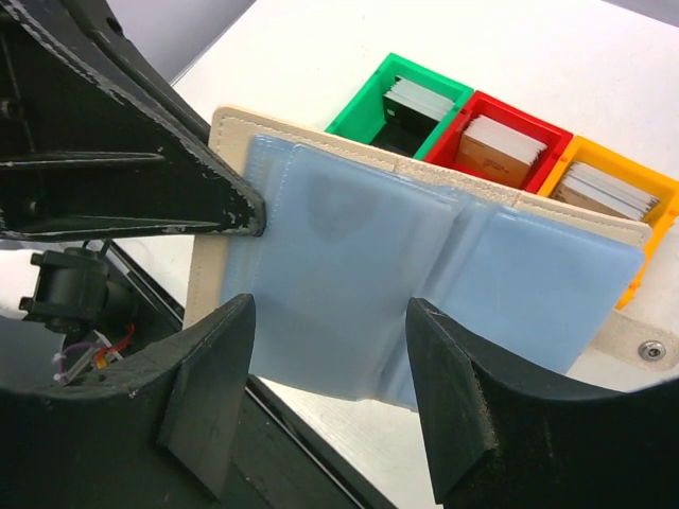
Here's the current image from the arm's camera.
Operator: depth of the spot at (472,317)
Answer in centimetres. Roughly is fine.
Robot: 15 cm
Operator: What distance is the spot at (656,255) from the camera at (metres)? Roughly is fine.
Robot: 0.46 m
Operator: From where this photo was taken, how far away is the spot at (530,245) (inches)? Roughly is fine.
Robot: 5 in
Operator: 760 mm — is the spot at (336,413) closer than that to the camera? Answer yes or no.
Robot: yes
